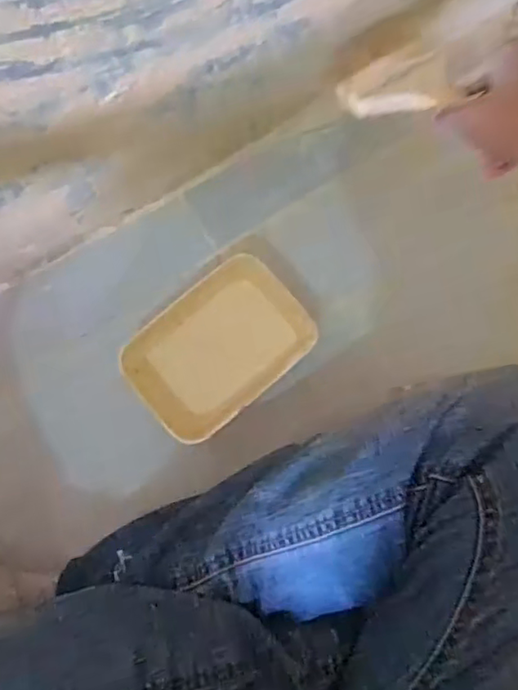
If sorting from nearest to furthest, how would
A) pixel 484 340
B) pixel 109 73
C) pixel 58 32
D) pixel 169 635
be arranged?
pixel 58 32, pixel 109 73, pixel 169 635, pixel 484 340

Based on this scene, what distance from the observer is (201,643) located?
1.510 ft

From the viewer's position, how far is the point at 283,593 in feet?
1.49

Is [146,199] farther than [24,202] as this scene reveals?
Yes

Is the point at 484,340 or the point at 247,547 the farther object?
the point at 484,340

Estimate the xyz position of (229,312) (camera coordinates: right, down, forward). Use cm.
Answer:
(-3.1, -3.3, 58.9)

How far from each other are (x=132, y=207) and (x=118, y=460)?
0.879 ft

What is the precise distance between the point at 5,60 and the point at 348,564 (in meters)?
0.40

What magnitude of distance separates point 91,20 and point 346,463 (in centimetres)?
34.7

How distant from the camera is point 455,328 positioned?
0.63m

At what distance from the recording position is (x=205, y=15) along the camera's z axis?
0.41m

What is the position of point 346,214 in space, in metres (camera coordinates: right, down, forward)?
(0.097, -0.147, 0.675)

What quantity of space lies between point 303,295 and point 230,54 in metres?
0.25

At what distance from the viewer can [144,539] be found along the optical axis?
0.51 m

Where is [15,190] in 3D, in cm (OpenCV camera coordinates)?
(-20.0, -12.6, 46.8)

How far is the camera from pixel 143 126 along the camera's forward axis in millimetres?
492

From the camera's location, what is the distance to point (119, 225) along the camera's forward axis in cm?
62.4

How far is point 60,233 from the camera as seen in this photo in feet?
1.88

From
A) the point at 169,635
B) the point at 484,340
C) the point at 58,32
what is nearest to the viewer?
the point at 58,32

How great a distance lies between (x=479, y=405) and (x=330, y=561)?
153 mm

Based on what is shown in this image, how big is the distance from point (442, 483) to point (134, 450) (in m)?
0.32

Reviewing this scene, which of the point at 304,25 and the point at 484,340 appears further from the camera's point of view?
the point at 484,340

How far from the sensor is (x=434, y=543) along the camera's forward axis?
40.7 centimetres
